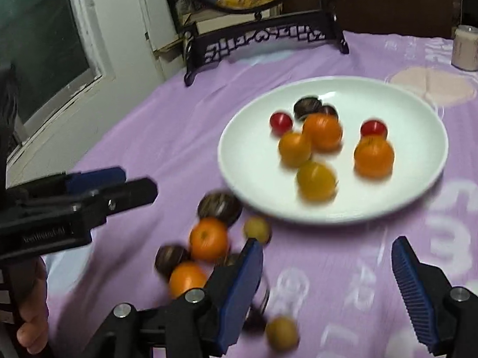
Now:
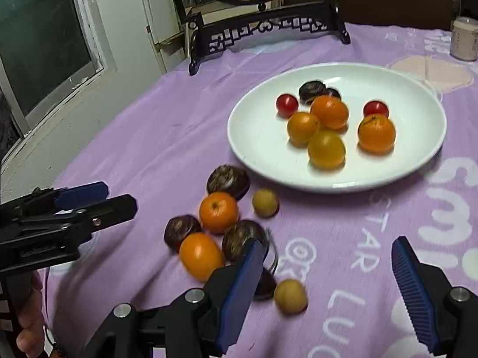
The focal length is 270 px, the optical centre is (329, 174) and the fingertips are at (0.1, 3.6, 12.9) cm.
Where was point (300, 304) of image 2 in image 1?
[292, 342]
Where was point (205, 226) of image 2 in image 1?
[195, 256]
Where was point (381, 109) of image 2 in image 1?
[379, 130]
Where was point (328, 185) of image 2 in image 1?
[322, 216]
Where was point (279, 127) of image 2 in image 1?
[272, 148]
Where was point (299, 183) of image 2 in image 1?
[290, 214]
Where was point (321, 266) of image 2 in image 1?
[314, 300]
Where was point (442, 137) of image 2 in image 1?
[443, 159]
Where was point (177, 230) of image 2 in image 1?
[168, 259]
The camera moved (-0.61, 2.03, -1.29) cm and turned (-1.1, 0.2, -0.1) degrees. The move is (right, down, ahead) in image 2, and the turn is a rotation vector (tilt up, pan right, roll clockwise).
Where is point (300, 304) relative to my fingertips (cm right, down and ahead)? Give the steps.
In image 1: (292, 342)
Lens distortion: too large to triangulate
Estimated depth: about 17.0 cm
Right of the camera: about -2.0 cm
Down from the camera: about 9.0 cm
From the fingertips = (right, down, depth) - fingertips = (-2.0, 9.0, 17.0) - (0.1, 3.6, 12.9) = (-2.1, 5.4, 4.1) cm
Would closing now pinch that exact spot? no
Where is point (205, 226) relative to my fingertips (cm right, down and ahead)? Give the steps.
In image 1: (195, 256)
Lens distortion: too large to triangulate
Estimated depth: about 22.2 cm
Right of the camera: about -11.2 cm
Down from the camera: about 4.7 cm
From the fingertips = (right, down, depth) - fingertips = (-11.2, 4.7, 22.2) - (0.1, 3.6, 12.9) = (-11.3, 1.1, 9.3) cm
Would closing now pinch that exact spot? no
